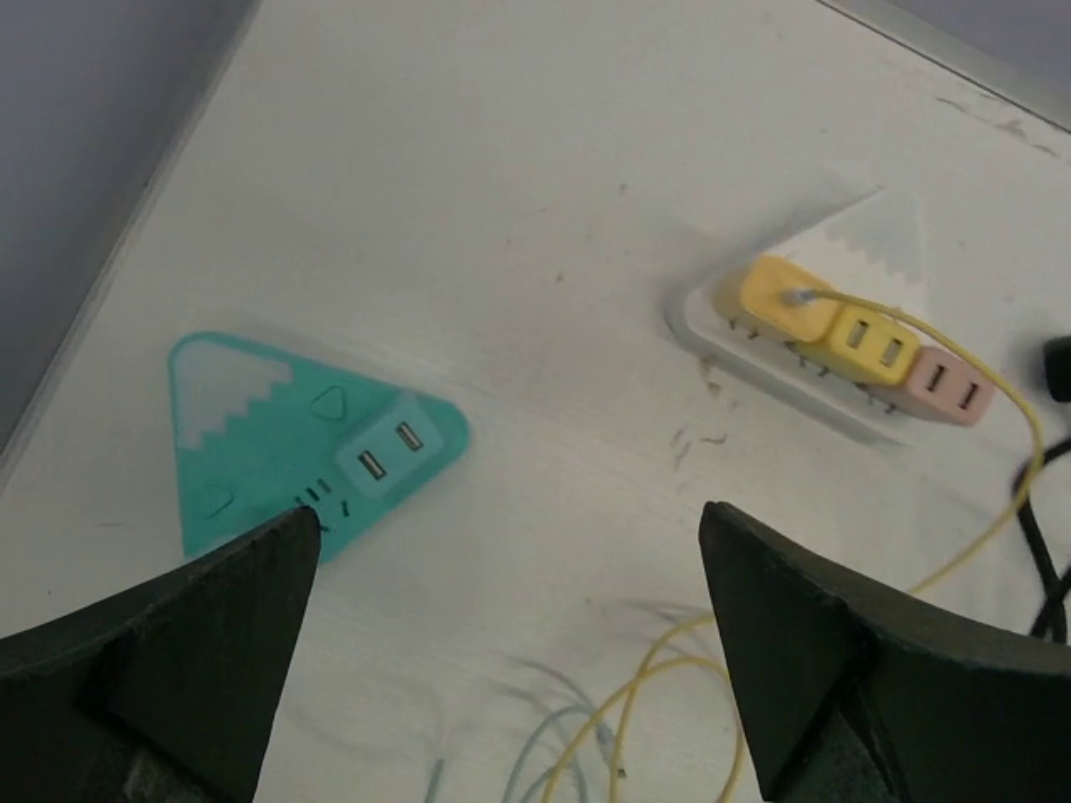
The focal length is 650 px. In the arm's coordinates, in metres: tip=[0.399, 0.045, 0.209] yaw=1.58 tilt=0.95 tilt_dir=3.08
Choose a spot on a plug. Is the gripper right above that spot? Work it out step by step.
Plug: at (942, 388)
Going straight down, the gripper lands at: (484, 494)
Error right in the image ~ 0.200 m
Error up in the image ~ 0.048 m
Image right, in the arm's axes = (cos(yaw), sin(yaw)) = (cos(1.58), sin(1.58)) = (-0.009, 1.000)
Image up, in the arm's axes = (-sin(yaw), cos(yaw)) = (-1.000, -0.009)
Move = error right * image right + error up * image up = 0.200 * (-0.009, 1.000) + 0.048 * (-1.000, -0.009) = (-0.050, 0.200) m
New position = tip + move = (0.399, 0.045) + (-0.050, 0.200) = (0.349, 0.245) m
Length of the move = sqrt((-0.050)**2 + 0.200**2) = 0.206 m
Lined up (within 0.02 m)? 0.206 >= 0.02, so no
